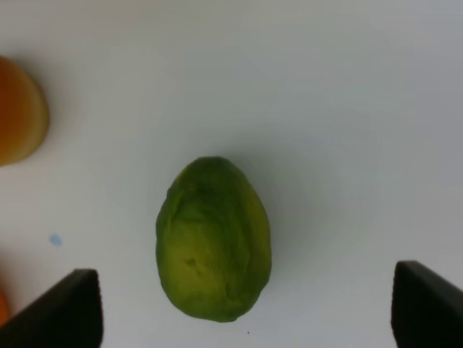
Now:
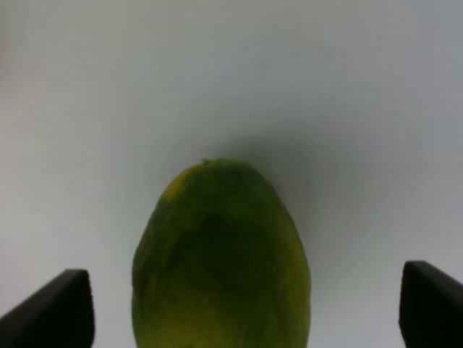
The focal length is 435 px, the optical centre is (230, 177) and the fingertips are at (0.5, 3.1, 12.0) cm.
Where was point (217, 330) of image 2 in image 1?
[207, 247]
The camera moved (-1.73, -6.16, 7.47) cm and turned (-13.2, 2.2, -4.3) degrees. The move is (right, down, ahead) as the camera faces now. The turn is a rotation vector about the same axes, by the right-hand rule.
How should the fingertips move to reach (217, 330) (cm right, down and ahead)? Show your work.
In image 1: (207, 247)
Lens distortion: small
Without the rotation = (207, 247) rotated by (13.2, -2.2, 4.3) degrees = (189, 144)
Shift in y = 144 - 330 = -186 px
Pixels from centre = 144 - 177 = -33 px
Depth = (focal length × move down - pixels from centre × move ahead) / shift = (435 × (-6.16) - (-33) × 7.47) / (-186) = (-2679.6 - (-246.51)) / (-186) = -2433.09 / (-186) = 13.1 cm
Right of the camera = (x - centre x) × depth / focal length = (217 - 230) × 13.1 / 435 = -0.4 cm
Down from the camera = (y - centre y) × depth / focal length = (330 - 177) × 13.1 / 435 = 4.6 cm
From the fingertips = (right, down, depth) - fingertips = (-0.4, 4.6, 13.1) - (0.5, 3.1, 12.0) = (-0.9, 1.5, 1.1) cm
Is that point where the fingertips would close? no
